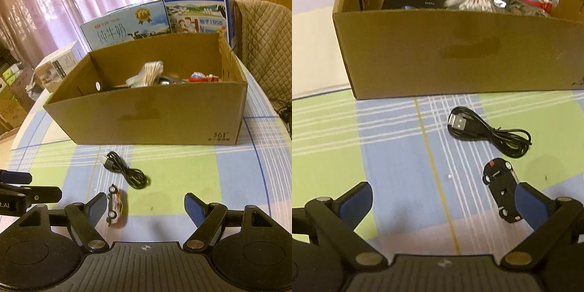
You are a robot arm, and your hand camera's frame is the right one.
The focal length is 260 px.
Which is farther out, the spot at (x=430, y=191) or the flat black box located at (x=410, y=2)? the flat black box located at (x=410, y=2)
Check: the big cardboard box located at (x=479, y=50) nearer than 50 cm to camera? yes
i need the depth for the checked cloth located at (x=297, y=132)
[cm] 25.9 cm
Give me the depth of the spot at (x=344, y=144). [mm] 262 mm
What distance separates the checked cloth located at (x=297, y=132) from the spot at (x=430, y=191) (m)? 0.162 m
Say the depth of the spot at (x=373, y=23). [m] 0.180 m
